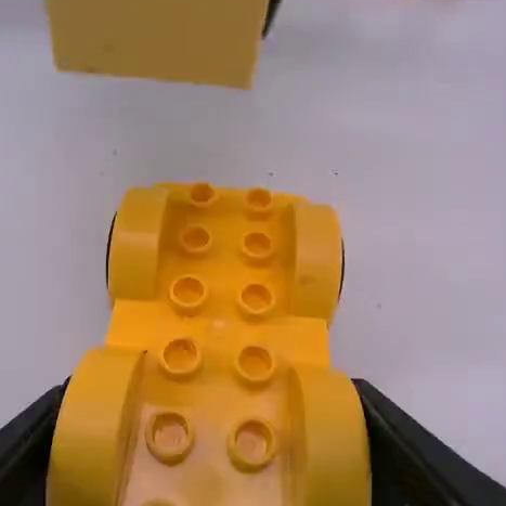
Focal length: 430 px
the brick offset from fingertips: 0.9 centimeters to the left, 7.4 centimeters up, 0.1 centimeters forward.
